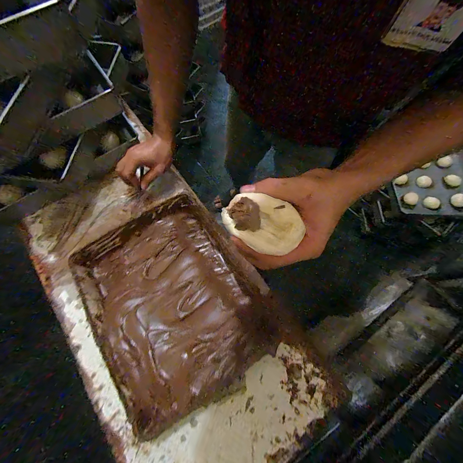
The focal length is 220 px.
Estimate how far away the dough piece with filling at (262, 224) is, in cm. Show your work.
Endpoints: (223, 224), (304, 224)
Actual size ≈ 7.8 cm
Apparent size = 304 - 223 = 81 px
Distance = focal length × actual size / apparent size = 220 × 7.8 / 81 = 21.2 cm
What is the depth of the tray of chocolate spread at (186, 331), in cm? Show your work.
Endpoints: (124, 223), (223, 397)
Actual size ≈ 40.6 cm
Apparent size = √((223 - 124)² + (397 - 223)²) = 200 px
Distance = focal length × actual size / apparent size = 220 × 40.6 / 200 = 44.7 cm
